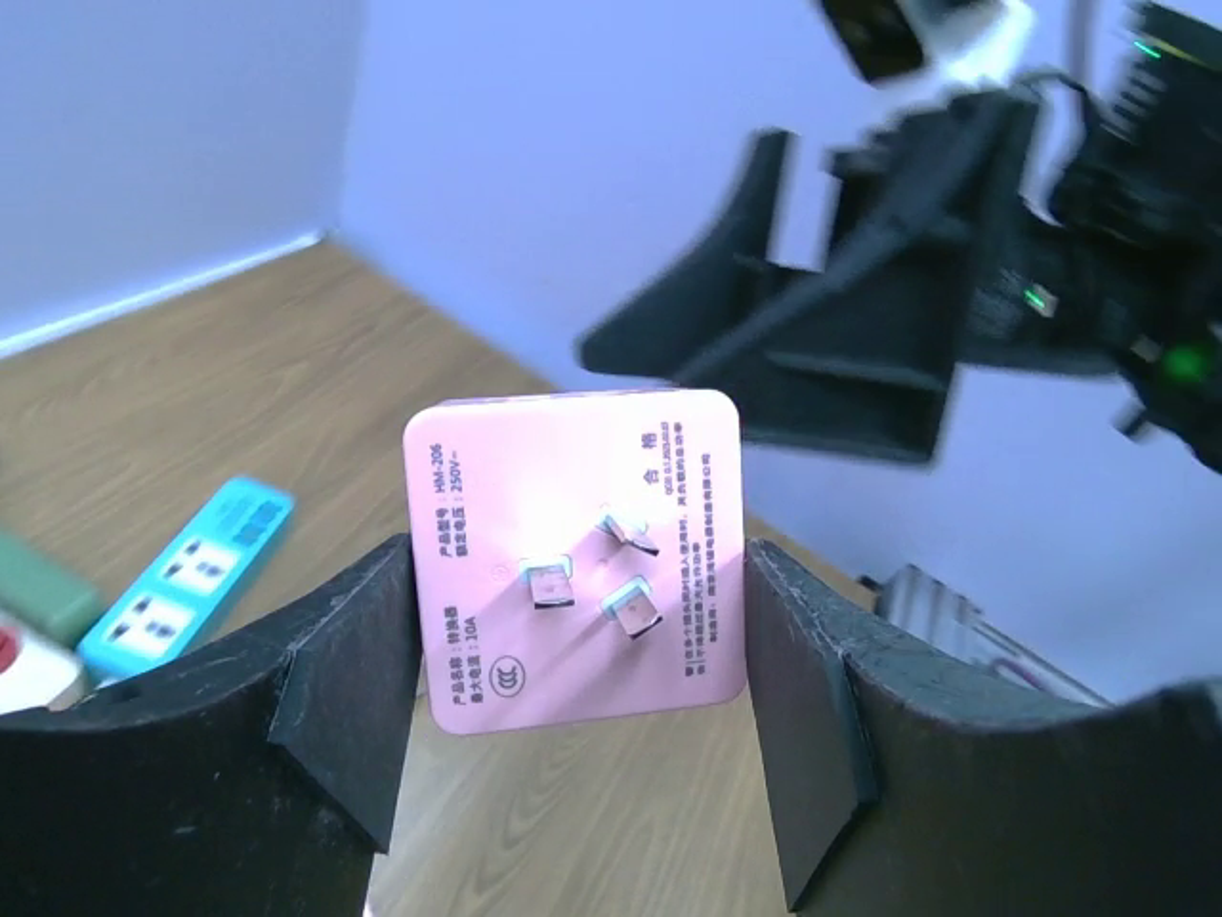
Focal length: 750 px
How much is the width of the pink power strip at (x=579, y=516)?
2.3 in, roughly.

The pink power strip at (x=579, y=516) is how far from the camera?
That's 5.2 in.

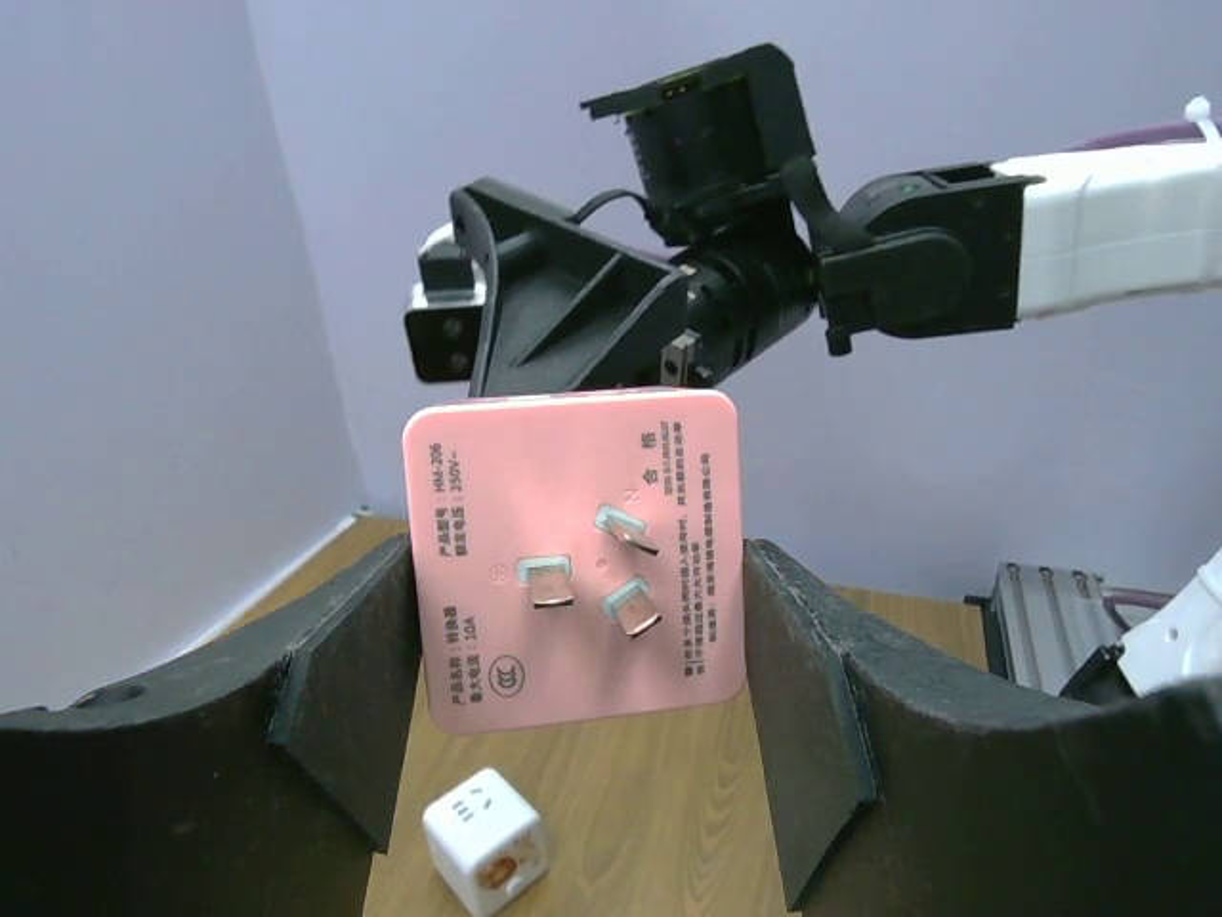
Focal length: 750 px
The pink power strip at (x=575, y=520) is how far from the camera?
That's 5.3 in.

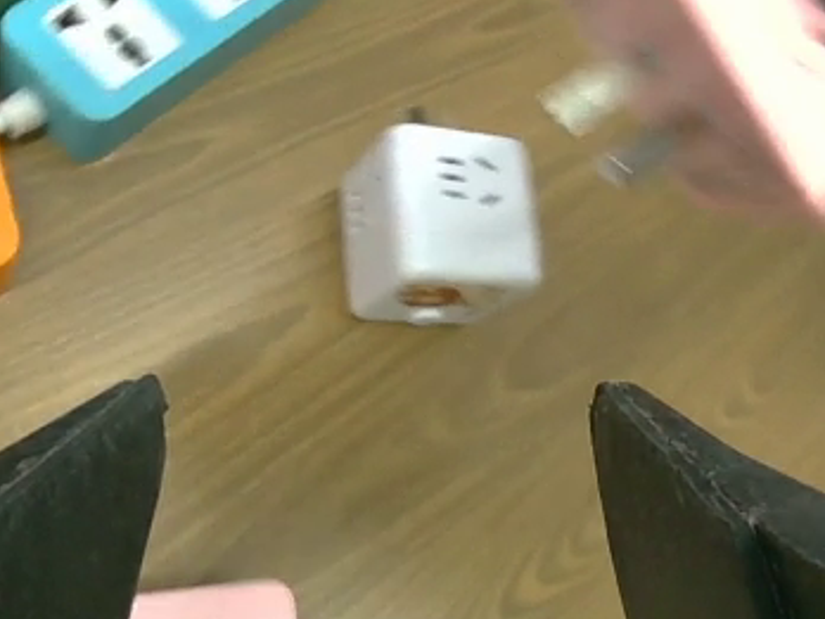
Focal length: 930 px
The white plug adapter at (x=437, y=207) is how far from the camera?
That's 12.6 in.

